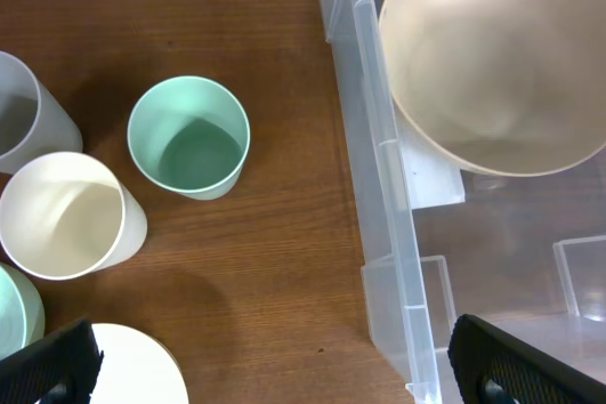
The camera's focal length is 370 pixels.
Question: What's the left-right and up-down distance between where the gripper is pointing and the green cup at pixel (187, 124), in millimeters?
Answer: left: 72 / up: 1

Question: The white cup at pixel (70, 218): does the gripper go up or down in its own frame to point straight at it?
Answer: down

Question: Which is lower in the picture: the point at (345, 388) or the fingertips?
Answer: the point at (345, 388)

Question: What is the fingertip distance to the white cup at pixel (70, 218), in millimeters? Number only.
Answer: 250

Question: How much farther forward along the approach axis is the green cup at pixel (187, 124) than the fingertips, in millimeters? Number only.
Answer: 222

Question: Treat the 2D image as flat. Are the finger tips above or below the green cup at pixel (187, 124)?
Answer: below

